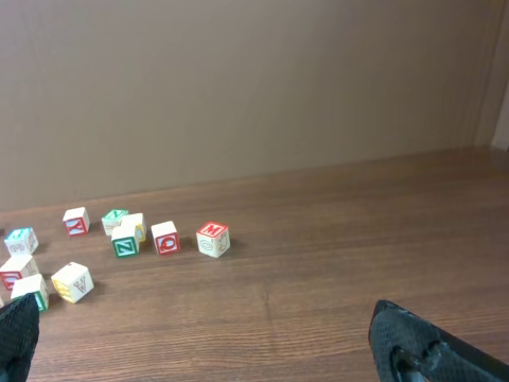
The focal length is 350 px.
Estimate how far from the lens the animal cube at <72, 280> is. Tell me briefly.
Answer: Approximately 381 mm.
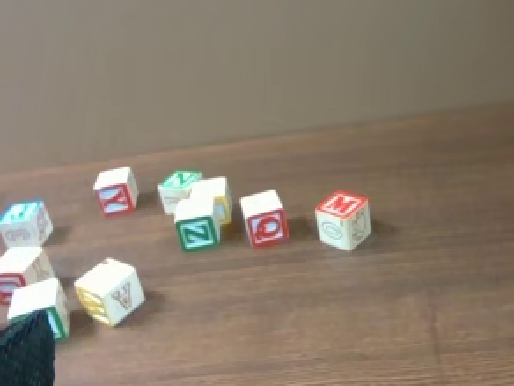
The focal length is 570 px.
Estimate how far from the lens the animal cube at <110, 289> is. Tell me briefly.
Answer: Approximately 381 mm.
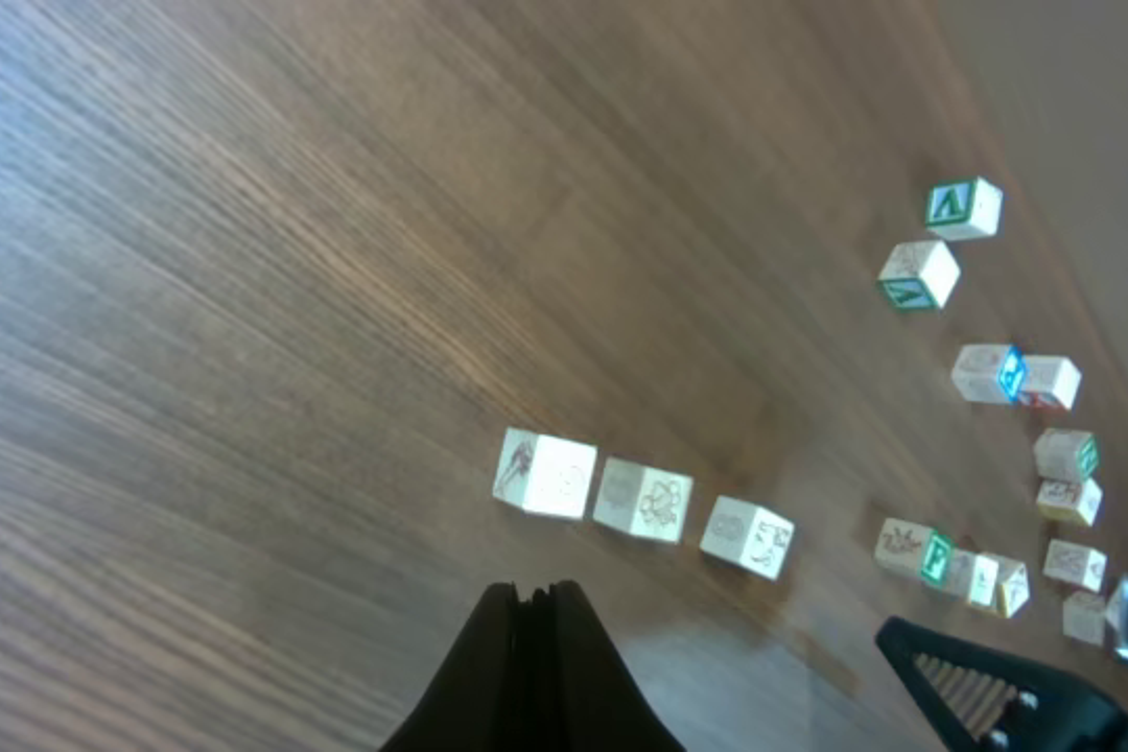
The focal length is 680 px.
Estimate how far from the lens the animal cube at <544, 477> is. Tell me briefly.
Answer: Approximately 267 mm.
